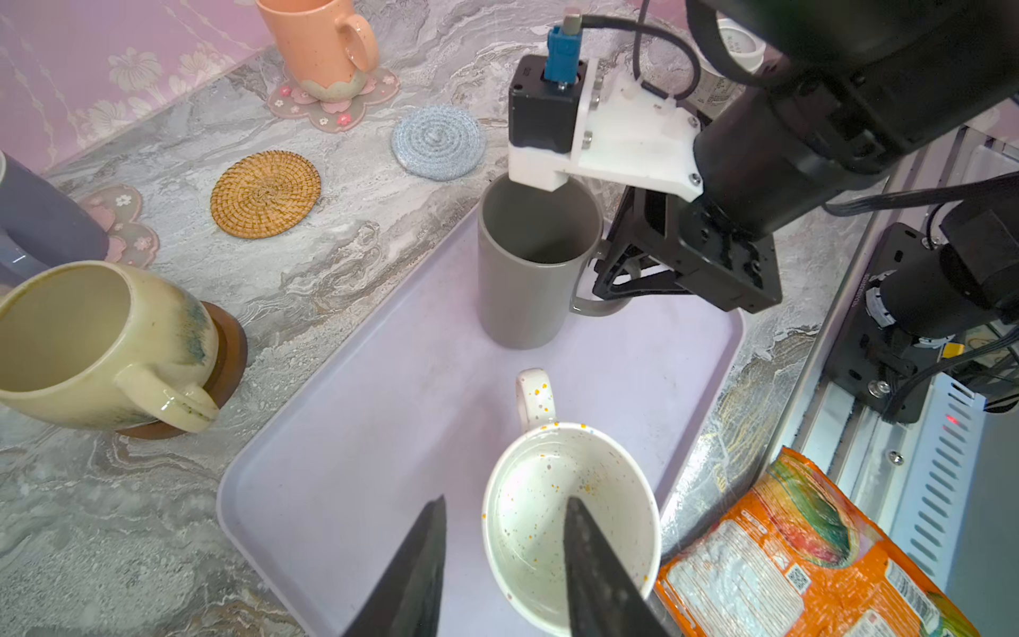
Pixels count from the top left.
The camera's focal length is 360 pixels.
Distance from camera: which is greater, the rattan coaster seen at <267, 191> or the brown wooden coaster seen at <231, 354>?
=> the rattan coaster
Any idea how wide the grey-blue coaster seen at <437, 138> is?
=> I'd say 0.107 metres.
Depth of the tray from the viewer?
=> I'd say 0.284 metres.
